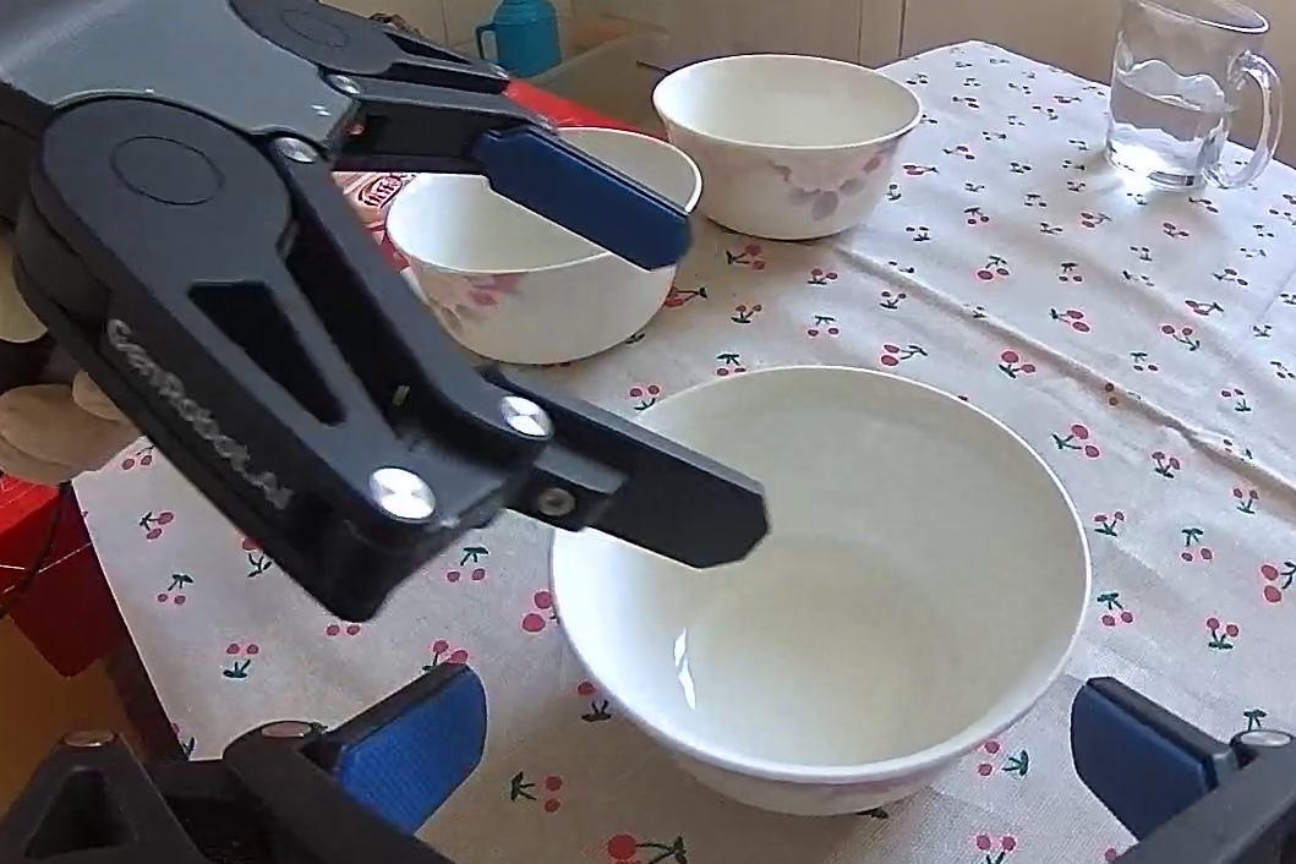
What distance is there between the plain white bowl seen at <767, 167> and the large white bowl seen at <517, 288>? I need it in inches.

4.4 inches

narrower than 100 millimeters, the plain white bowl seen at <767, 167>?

yep

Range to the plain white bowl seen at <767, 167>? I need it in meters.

0.323 meters

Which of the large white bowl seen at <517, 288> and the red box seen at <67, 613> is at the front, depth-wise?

the large white bowl

